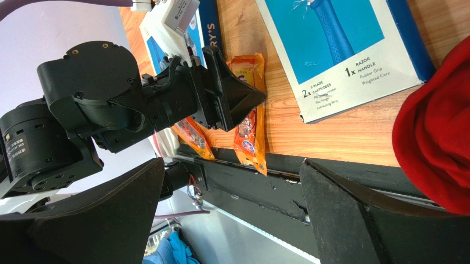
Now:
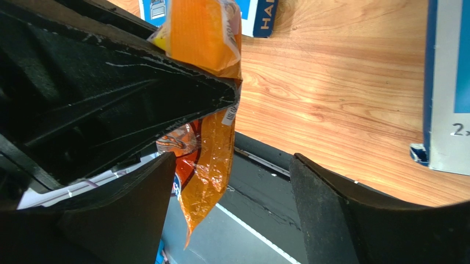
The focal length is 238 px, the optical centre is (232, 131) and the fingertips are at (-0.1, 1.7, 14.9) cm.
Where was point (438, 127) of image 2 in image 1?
[297, 96]
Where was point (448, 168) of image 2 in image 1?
[310, 118]
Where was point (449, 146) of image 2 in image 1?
[305, 105]
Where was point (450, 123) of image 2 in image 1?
[301, 91]
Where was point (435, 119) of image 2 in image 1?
[294, 91]
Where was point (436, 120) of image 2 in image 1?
[295, 92]
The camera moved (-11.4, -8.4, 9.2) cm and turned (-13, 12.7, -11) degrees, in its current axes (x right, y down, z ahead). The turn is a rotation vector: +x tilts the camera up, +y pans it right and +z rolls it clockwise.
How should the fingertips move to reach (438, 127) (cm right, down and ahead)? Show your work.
Same point in image 1: (297, 96)
Lens distortion: small
Corrected for the turn = (297, 96) rotated by (13, -12.7, 11) degrees = (256, 49)
Parallax in x = 256 - 438 = -182 px
Pixels from centre = 256 - 232 = 24 px
Depth = (focal length * move right - pixels from centre * move ahead) / parallax = (238 * (-11.4) - 24 * 9.2) / (-182) = (-2713.2 - 220.8) / (-182) = -2934 / (-182) = 16.1 cm
Right of the camera ~ 14.2 cm
Down from the camera ~ -0.2 cm
From the fingertips = (right, down, depth) - fingertips = (14.2, -0.2, 16.1) - (-0.1, 1.7, 14.9) = (14.3, -1.9, 1.2) cm
Between the fingers? no
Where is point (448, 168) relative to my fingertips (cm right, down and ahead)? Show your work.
Same point in image 1: (310, 118)
Lens distortion: small
Corrected for the turn = (310, 118) rotated by (13, -12.7, 11) degrees = (262, 74)
Parallax in x = 262 - 448 = -186 px
Pixels from centre = 262 - 232 = 30 px
Depth = (focal length * move right - pixels from centre * move ahead) / parallax = (238 * (-11.4) - 30 * 9.2) / (-186) = (-2713.2 - 276) / (-186) = -2989.2 / (-186) = 16.1 cm
Right of the camera ~ 14.9 cm
Down from the camera ~ 2.6 cm
From the fingertips = (right, down, depth) - fingertips = (14.9, 2.6, 16.1) - (-0.1, 1.7, 14.9) = (15.0, 0.9, 1.2) cm
Between the fingers? no
